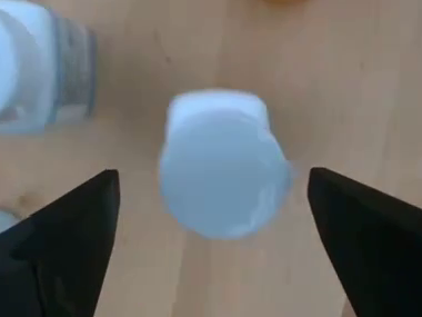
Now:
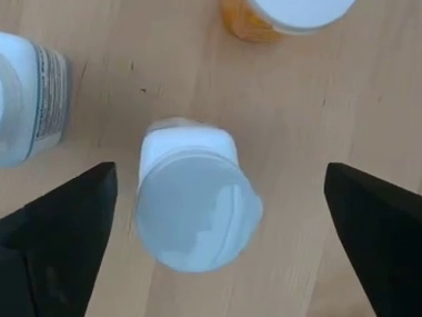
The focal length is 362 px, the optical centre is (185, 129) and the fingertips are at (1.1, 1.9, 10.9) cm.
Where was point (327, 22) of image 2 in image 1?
out of view
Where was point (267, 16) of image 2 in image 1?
out of view
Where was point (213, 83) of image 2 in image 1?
[240, 50]
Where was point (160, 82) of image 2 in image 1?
[184, 51]
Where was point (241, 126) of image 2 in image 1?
[271, 95]
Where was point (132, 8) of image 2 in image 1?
out of view
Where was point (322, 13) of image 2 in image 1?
out of view
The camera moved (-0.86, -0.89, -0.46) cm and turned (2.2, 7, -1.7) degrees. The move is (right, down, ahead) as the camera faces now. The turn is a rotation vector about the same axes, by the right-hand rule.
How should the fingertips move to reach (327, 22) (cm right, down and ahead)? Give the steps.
Same point in image 1: out of view, so can't triangulate
Depth ~ 13.0 cm
Right of the camera = (x - centre x) * depth / focal length = (327 - 185) * 13.0 / 362 = 5.1 cm
Down from the camera = (y - centre y) * depth / focal length = (22 - 129) * 13.0 / 362 = -3.8 cm
Offset = (right, down, depth) - fingertips = (5.1, -3.8, 13.0) - (1.1, 1.9, 10.9) = (4.0, -5.7, 2.1) cm
Between the fingers? no
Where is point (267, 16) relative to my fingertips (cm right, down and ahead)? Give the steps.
Same point in image 1: out of view, so can't triangulate
Depth ~ 13.0 cm
Right of the camera = (x - centre x) * depth / focal length = (267 - 185) * 13.0 / 362 = 2.9 cm
Down from the camera = (y - centre y) * depth / focal length = (16 - 129) * 13.0 / 362 = -4.1 cm
Offset = (right, down, depth) - fingertips = (2.9, -4.1, 13.0) - (1.1, 1.9, 10.9) = (1.8, -6.0, 2.1) cm
Between the fingers? no
